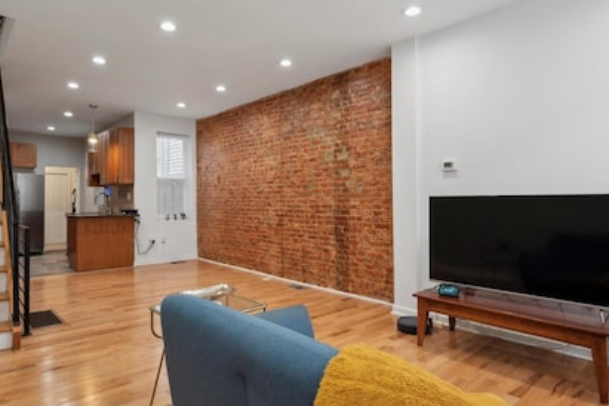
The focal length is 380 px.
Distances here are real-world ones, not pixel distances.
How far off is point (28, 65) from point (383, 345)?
4.96 metres

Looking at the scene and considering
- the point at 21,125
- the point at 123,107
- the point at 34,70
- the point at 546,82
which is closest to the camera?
the point at 546,82

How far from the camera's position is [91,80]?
4975 mm

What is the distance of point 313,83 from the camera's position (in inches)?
204

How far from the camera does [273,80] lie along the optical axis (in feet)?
16.9

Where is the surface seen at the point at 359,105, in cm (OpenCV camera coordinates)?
(64, -117, 461)

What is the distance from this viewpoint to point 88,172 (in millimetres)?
8330

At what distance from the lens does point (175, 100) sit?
601 cm

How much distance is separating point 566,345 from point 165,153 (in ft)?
21.5

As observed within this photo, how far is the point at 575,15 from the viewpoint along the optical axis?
293 cm

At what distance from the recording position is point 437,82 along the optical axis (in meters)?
3.68

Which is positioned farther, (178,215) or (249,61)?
(178,215)

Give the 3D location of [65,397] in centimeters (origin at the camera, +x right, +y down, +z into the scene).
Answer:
(-145, 118, 226)

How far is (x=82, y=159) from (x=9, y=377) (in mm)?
7941

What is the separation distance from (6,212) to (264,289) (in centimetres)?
297

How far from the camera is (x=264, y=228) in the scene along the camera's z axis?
19.7 feet

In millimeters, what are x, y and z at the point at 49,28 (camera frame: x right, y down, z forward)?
(-2399, -1635, 3455)

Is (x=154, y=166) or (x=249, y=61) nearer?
(x=249, y=61)

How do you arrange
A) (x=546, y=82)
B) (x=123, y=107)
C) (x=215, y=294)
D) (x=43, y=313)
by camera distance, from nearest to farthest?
(x=215, y=294) < (x=546, y=82) < (x=43, y=313) < (x=123, y=107)

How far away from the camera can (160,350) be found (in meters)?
2.99

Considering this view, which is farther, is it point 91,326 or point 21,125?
point 21,125

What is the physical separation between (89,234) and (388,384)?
653cm

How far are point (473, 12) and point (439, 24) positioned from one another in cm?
29
